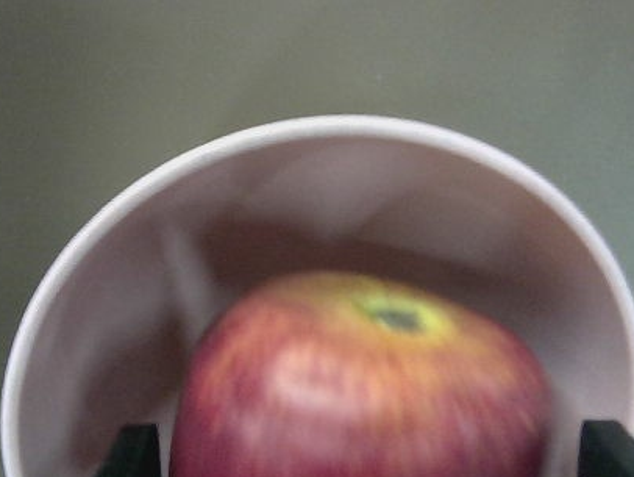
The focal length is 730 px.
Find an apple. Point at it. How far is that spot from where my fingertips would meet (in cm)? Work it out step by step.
Where the fingertips would meet: pixel (366, 448), depth ≈ 15.9 cm
Apple: pixel (361, 426), depth ≈ 12.5 cm
Ahead = object depth − fingertip depth = 12.5 − 15.9 = -3.4 cm
Right of the fingertips ≈ -0.3 cm
Down from the fingertips ≈ -1.2 cm
Total distance = √(ahead² + right² + down²) = √((-3.4)² + (-0.3)² + (-1.2)²) = 3.6 cm
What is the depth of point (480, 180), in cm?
17.2
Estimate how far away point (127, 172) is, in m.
0.173
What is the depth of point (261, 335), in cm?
13.8
